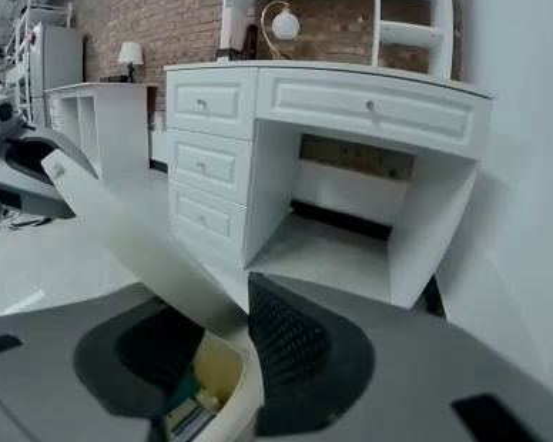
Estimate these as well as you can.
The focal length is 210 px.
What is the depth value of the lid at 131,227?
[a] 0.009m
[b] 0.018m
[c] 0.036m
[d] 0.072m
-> d
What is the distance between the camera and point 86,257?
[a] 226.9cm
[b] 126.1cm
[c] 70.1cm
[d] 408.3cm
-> c
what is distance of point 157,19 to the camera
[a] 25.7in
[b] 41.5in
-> b
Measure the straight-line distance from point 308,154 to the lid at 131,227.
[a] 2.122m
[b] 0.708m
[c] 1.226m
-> c
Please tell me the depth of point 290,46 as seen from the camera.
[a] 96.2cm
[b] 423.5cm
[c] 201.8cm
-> a
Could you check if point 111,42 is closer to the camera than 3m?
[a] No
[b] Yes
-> b
